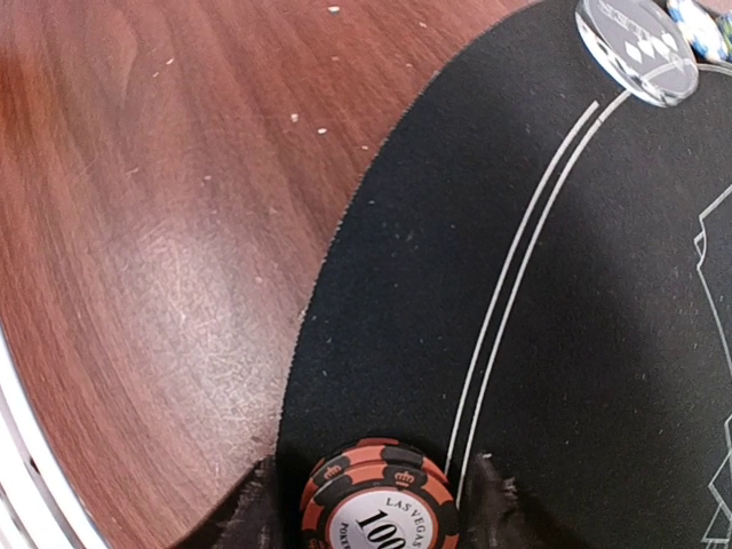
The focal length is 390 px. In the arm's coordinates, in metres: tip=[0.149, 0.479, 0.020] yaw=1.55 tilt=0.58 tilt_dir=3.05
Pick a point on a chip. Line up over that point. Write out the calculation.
Chip: at (384, 506)
Spot straight below the gripper: (377, 479)
Error right in the image ~ 0.001 m
Error up in the image ~ -0.003 m
Image right, in the arm's axes = (cos(yaw), sin(yaw)) = (cos(1.55), sin(1.55)) = (0.021, 1.000)
Image up, in the arm's axes = (-sin(yaw), cos(yaw)) = (-1.000, 0.021)
Move = error right * image right + error up * image up = 0.001 * (0.021, 1.000) + (-0.003) * (-1.000, 0.021) = (0.003, 0.001) m
Target = tip + move = (0.149, 0.479) + (0.003, 0.001) = (0.152, 0.480) m
Length of the move = sqrt(0.003**2 + 0.001**2) = 0.003 m
Lined up to begin with (within 0.02 m)? 0.003 < 0.02, so yes
